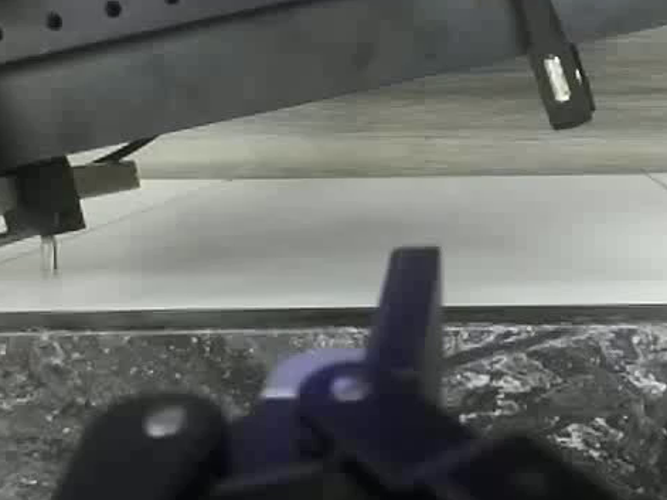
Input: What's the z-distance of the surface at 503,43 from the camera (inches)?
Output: roughly 18.6 inches
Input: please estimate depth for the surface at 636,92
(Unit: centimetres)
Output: roughly 102.5 centimetres
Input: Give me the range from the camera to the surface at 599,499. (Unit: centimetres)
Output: roughly 8.9 centimetres
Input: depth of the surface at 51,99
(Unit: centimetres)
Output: roughly 51.4 centimetres
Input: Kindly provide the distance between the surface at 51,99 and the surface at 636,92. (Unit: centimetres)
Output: roughly 67.8 centimetres
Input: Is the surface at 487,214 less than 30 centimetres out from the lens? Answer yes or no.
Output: no
